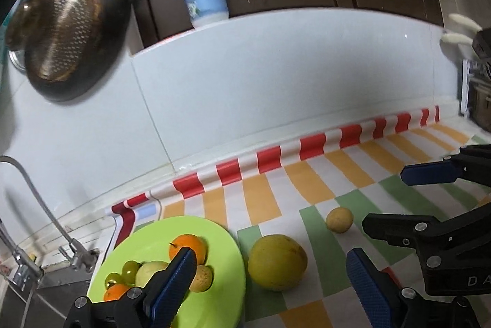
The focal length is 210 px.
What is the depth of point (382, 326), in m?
0.06
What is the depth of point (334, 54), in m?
0.28
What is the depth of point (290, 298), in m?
0.17
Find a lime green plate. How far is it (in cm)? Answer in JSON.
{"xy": [211, 303], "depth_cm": 17.0}
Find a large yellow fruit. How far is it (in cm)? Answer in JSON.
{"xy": [277, 262], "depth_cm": 15.8}
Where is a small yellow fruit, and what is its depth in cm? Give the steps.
Location: (338, 219)
Edges: (329, 230), (350, 210)
Apparent size = √((350 - 329)² + (230 - 210)²) = 29 px
Actual size ≈ 3.0 cm
Distance from the camera = focal length × actual size / apparent size = 210 × 3.0 / 29 = 21.7 cm
